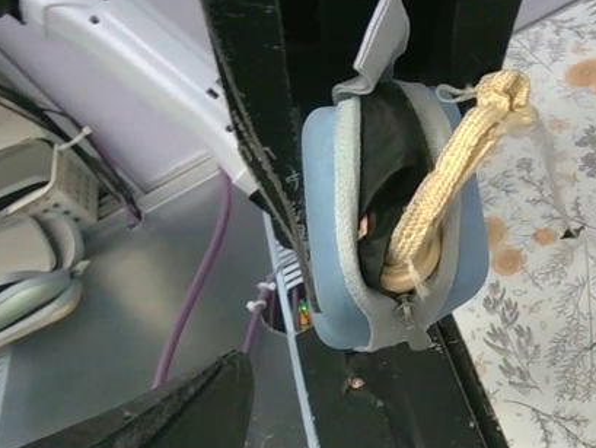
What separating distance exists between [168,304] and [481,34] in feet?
1.86

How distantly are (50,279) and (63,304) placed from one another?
0.105 feet

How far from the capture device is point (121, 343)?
0.70 metres

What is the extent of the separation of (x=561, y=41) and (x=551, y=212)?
24.6 centimetres

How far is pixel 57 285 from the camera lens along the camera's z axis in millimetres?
755

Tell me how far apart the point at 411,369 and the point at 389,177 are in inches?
14.12

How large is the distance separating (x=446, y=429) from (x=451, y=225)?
1.055 feet

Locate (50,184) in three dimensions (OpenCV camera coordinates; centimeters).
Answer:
(-28.8, -4.4, 83.5)

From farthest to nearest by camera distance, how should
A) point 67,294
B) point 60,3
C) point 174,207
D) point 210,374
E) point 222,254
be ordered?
point 174,207
point 67,294
point 222,254
point 60,3
point 210,374

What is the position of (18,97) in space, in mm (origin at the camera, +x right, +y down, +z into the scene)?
(-292, -133, 766)

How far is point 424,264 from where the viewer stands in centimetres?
16.6

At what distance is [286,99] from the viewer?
0.20 metres

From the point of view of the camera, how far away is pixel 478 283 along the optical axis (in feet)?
0.58

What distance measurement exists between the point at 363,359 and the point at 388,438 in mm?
77

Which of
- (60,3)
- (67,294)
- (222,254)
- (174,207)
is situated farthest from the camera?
(174,207)

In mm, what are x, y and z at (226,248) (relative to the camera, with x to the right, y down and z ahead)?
(-73, 28, 715)

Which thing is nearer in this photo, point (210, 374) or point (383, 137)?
point (210, 374)

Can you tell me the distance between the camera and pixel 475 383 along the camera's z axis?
46.2cm

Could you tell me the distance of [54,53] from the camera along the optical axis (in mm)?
743

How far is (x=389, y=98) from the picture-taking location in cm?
17.6

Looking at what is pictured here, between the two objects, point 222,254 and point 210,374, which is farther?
point 222,254

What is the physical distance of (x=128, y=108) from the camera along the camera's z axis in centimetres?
79.7

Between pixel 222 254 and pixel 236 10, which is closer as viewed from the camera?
pixel 236 10
